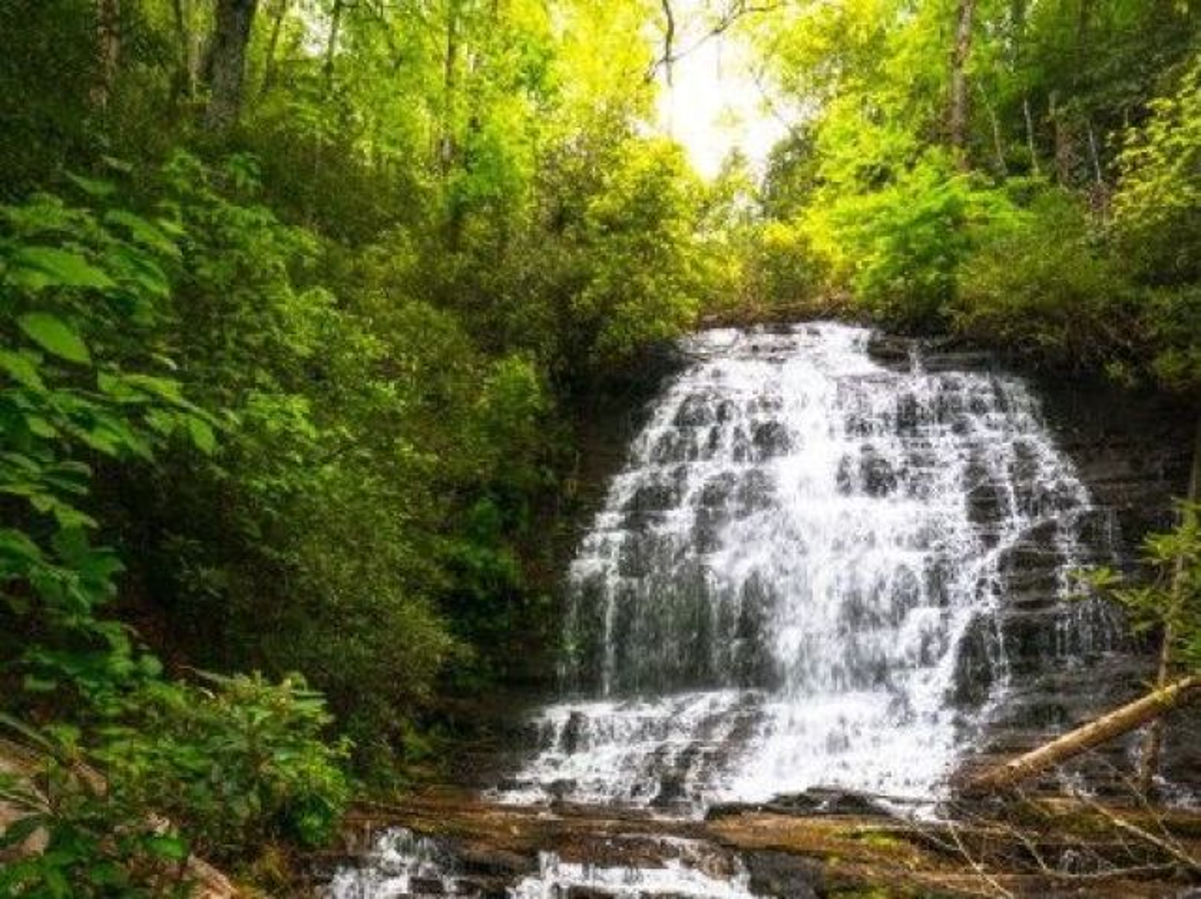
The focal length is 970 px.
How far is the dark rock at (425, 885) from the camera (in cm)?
670.3
